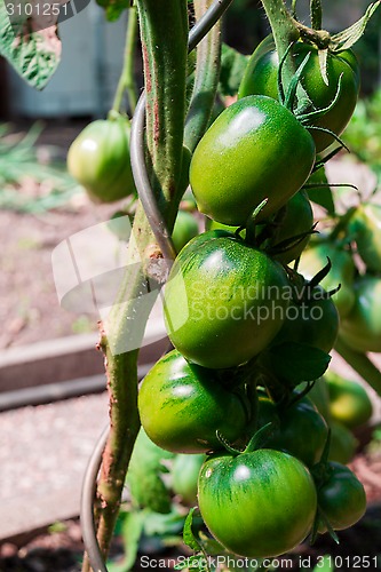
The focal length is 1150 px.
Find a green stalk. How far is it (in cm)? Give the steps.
Location: (128, 65)
Edges: (118, 112), (134, 6)
Size in pixels = √((134 − 118)² + (112 − 6)²) = 107 px
Actual size ≈ 8.1 cm
Depth = focal length × actual size ÷ size in pixels = 1150 × 8.1 ÷ 107 = 87.1 cm
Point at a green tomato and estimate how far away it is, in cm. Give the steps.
Location: (223, 300)
Edges: (214, 367), (232, 235)
Size in pixels = √((232 − 214)² + (367 − 235)²) = 133 px
Actual size ≈ 6.0 cm
Depth = focal length × actual size ÷ size in pixels = 1150 × 6.0 ÷ 133 = 51.9 cm
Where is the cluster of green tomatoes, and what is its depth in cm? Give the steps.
Location: (256, 308)
Edges: (252, 56), (261, 555)
Size in pixels = √((261 − 252)² + (555 − 56)²) = 499 px
Actual size ≈ 23.0 cm
Depth = focal length × actual size ÷ size in pixels = 1150 × 23.0 ÷ 499 = 53.0 cm
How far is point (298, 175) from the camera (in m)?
0.504
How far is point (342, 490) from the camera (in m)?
0.584
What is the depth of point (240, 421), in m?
0.545
